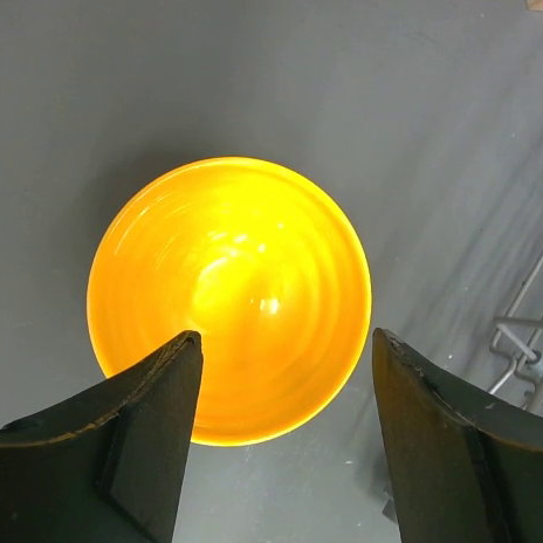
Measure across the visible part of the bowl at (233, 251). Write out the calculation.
True span ≈ 12.5 cm
Edges: (120, 212), (345, 382)
Apparent span = √((345 - 120)² + (382 - 212)²) = 282 px
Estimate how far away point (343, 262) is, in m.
0.218
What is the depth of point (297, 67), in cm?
26.0
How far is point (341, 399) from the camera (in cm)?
27.1
